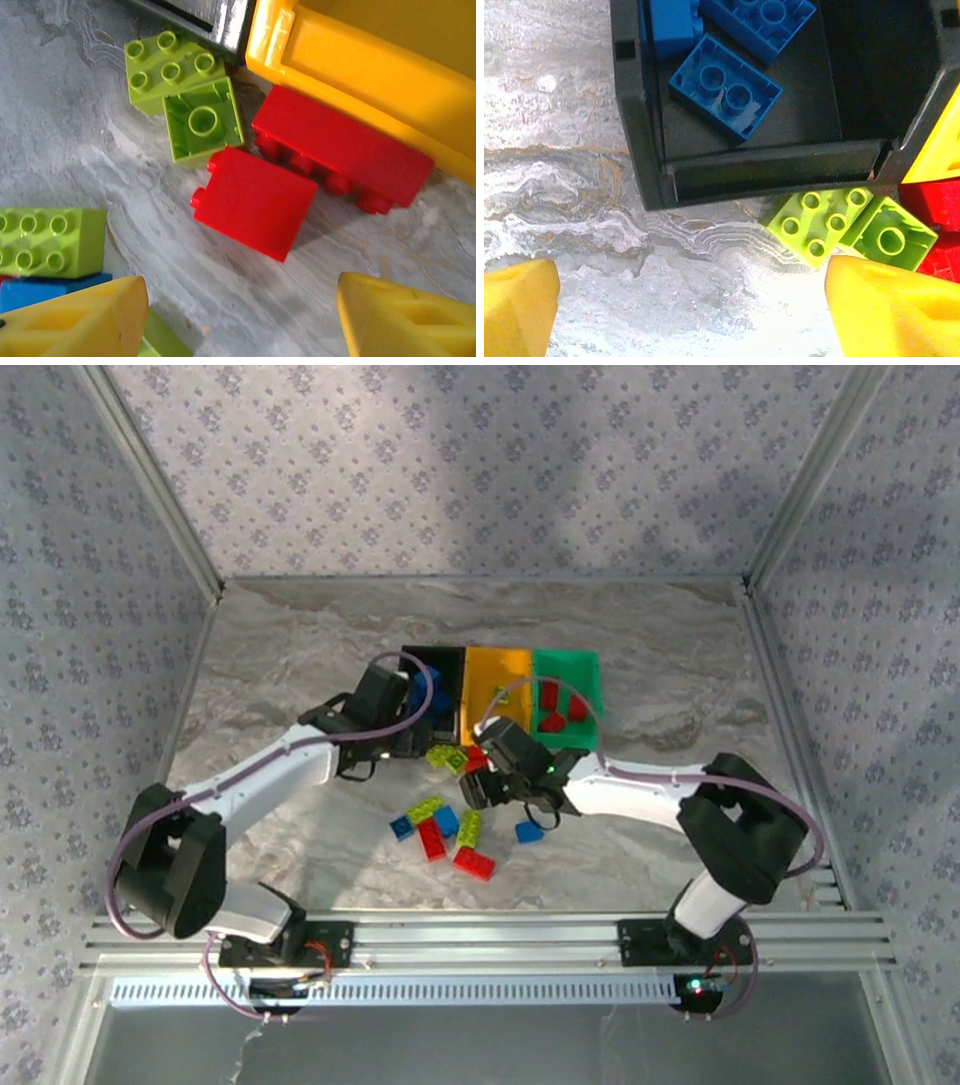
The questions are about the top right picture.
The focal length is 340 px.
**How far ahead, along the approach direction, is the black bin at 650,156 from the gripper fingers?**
approx. 0.048 metres

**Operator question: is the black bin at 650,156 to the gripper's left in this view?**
yes

